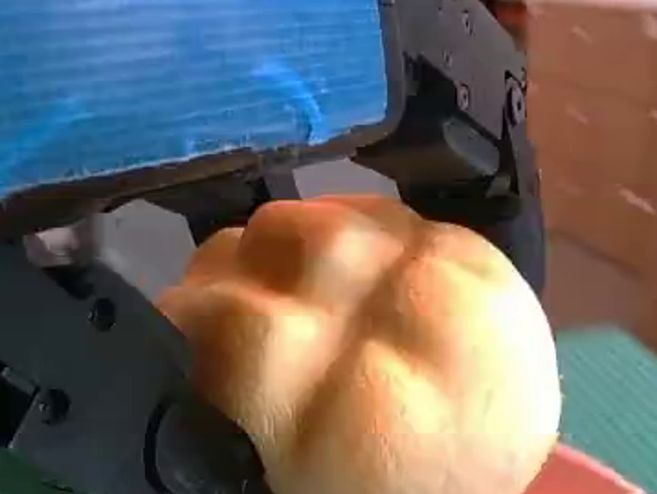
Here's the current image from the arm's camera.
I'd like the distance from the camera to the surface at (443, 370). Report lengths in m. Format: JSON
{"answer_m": 0.100}
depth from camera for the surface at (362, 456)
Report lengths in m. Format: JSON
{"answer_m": 0.096}
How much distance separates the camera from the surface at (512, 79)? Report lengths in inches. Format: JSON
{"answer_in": 5.6}
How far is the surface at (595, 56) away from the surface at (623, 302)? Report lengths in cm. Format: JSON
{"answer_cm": 79.1}
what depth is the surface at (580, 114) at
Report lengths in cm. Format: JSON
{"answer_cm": 232.9}
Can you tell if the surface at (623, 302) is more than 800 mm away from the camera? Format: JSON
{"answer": true}
